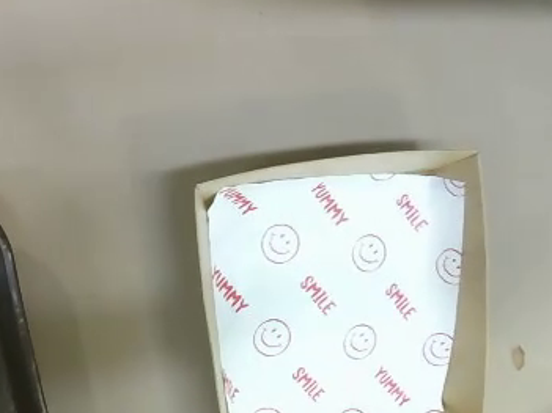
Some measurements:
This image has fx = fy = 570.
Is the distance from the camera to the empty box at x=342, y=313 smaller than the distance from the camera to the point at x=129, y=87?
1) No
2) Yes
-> 1
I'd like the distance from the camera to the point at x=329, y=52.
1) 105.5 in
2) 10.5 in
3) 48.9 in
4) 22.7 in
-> 2
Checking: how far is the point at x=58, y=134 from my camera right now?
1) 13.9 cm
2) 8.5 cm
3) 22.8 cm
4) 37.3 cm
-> 3
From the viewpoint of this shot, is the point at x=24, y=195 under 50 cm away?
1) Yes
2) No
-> 1
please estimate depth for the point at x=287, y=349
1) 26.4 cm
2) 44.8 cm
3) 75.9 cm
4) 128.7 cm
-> 1
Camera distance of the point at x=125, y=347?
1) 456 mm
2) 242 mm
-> 2
